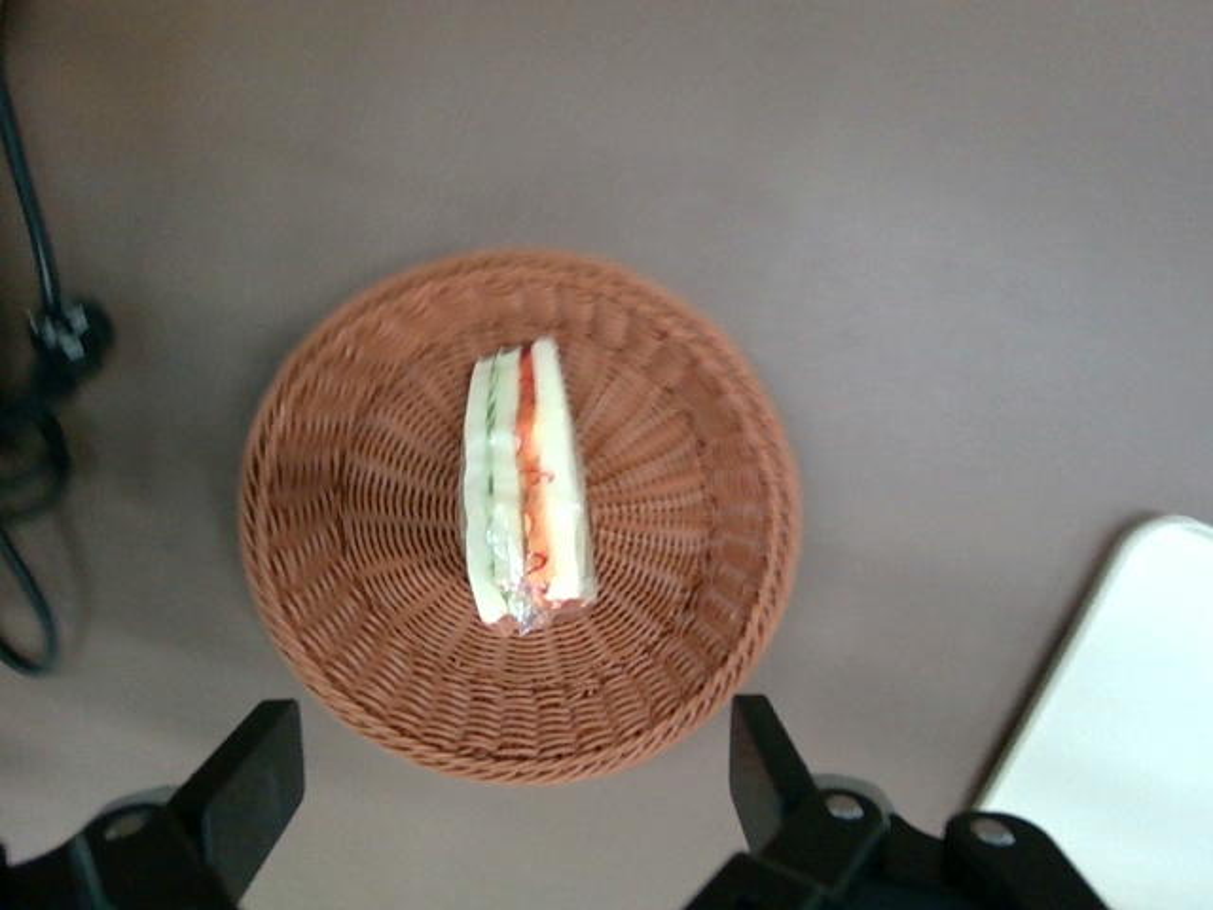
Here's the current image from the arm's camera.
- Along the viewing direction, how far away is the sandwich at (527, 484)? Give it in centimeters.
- Roughly 35.0 cm
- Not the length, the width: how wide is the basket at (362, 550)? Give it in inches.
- Roughly 11.5 in
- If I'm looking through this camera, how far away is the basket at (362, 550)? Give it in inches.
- Roughly 16.9 in
